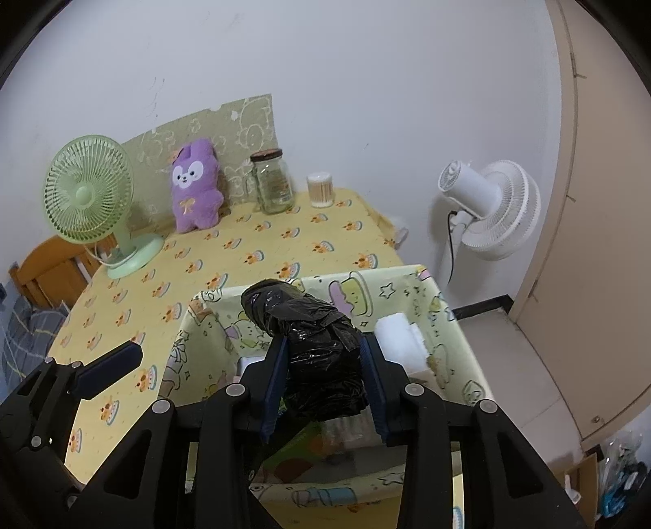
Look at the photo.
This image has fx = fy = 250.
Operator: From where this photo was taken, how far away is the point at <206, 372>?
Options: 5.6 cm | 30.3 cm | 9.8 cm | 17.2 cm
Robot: 17.2 cm
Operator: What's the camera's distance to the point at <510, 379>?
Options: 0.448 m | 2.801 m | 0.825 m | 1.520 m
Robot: 0.825 m
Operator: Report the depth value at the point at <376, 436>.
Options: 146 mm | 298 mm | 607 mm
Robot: 146 mm
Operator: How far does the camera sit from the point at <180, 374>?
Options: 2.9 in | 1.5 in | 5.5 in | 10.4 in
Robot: 5.5 in
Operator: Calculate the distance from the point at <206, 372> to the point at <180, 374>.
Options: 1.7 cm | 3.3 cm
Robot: 3.3 cm
